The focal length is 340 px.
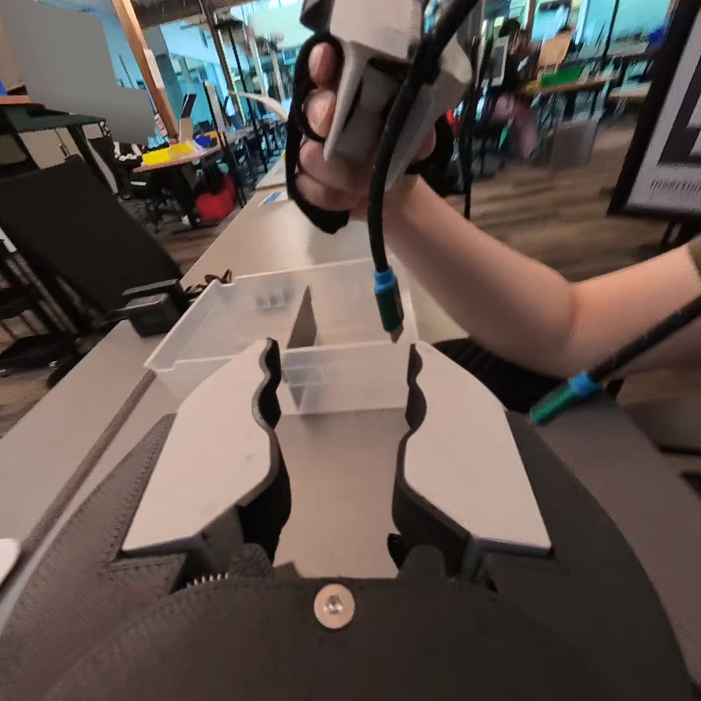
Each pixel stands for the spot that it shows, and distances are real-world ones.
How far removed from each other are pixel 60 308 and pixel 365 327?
2494 mm

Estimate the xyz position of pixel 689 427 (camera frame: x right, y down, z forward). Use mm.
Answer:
(428, 99, 435)

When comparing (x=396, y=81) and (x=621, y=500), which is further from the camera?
(x=621, y=500)

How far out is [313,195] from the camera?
225 mm

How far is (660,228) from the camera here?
2.25 m

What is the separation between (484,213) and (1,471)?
329.5 cm

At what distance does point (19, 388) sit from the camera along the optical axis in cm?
192.1

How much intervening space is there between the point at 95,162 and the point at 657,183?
11.104 ft

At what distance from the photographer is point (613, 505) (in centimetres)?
27.3

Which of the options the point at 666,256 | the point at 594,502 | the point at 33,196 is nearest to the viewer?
the point at 594,502

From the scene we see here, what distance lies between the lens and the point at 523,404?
358 millimetres

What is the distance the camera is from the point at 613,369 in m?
0.17

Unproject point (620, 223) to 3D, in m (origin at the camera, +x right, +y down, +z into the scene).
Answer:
(1.848, -0.856, 2.432)

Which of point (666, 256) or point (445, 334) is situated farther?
point (445, 334)

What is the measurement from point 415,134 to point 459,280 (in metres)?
0.17

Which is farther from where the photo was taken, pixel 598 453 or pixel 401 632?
pixel 598 453

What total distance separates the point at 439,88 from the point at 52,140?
17.071 feet

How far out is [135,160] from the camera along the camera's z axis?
396.6 centimetres

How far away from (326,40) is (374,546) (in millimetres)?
320

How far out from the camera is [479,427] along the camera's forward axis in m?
0.09

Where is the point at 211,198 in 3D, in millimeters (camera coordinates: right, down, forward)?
(-1680, -1809, 4231)

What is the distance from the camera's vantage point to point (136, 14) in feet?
16.88

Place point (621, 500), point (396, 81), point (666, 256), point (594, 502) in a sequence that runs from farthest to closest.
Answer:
point (666, 256) → point (621, 500) → point (396, 81) → point (594, 502)
